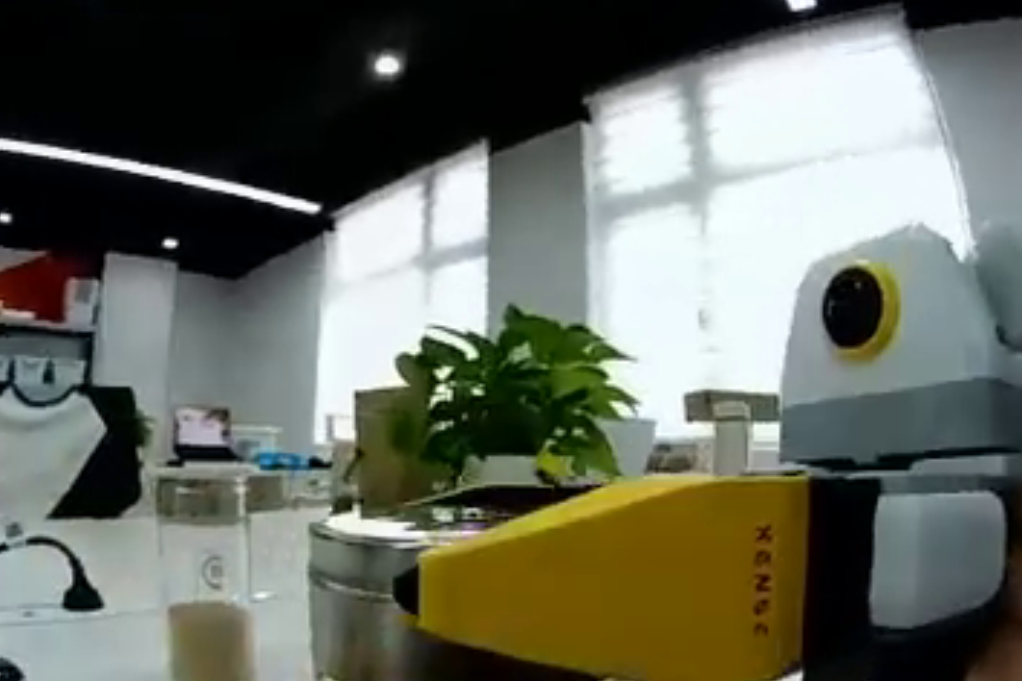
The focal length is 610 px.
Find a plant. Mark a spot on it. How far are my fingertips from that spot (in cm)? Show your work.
Where the fingertips would meet: pixel (469, 658), depth ≈ 12.4 cm
Plant: pixel (529, 388), depth ≈ 90.4 cm
Ahead = object depth - fingertip depth = 90.4 - 12.4 = 78.0 cm
Right of the fingertips ≈ 7.4 cm
Down from the fingertips ≈ -10.4 cm
Straight-line distance = √(ahead² + right² + down²) = √(78.0² + 7.4² + (-10.4)²) = 79.0 cm
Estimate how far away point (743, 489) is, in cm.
6.2
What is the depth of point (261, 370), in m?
4.97
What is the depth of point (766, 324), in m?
2.22
